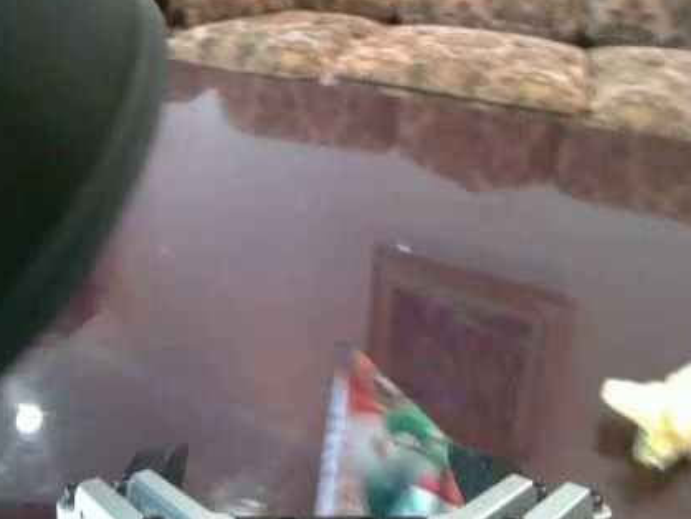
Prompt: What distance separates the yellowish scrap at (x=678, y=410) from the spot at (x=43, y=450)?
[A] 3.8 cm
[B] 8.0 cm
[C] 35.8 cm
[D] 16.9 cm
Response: [C] 35.8 cm

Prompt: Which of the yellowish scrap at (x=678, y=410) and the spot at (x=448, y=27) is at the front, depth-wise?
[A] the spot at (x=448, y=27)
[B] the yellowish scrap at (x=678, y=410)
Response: [B] the yellowish scrap at (x=678, y=410)

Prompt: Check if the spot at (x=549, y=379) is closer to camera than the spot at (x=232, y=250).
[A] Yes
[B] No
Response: [A] Yes

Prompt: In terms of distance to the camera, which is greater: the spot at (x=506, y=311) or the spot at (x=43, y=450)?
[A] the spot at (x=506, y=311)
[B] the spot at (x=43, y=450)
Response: [A] the spot at (x=506, y=311)

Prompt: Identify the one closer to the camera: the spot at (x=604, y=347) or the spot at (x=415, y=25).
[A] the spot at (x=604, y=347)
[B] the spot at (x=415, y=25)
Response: [A] the spot at (x=604, y=347)

